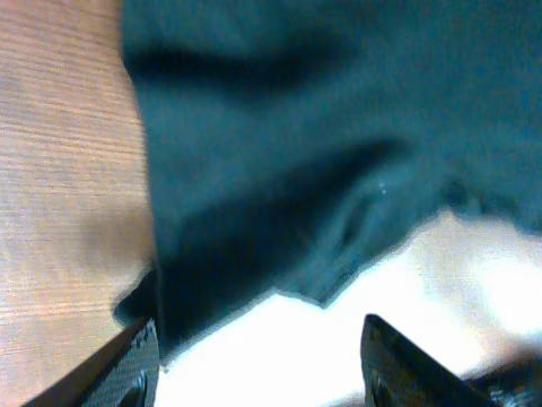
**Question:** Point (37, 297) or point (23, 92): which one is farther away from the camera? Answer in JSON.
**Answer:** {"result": "point (37, 297)"}

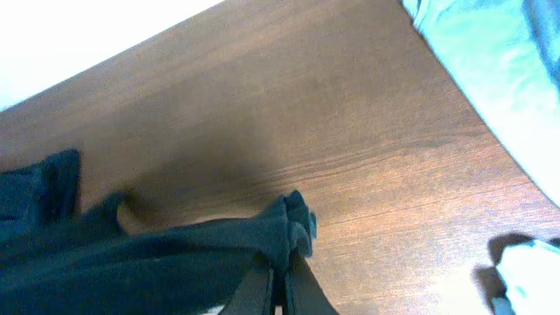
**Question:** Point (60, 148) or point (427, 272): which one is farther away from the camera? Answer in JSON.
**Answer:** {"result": "point (60, 148)"}

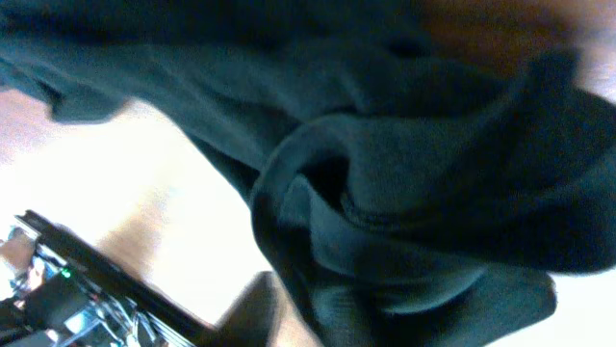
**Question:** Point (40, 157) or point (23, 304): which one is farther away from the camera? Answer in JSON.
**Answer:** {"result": "point (23, 304)"}

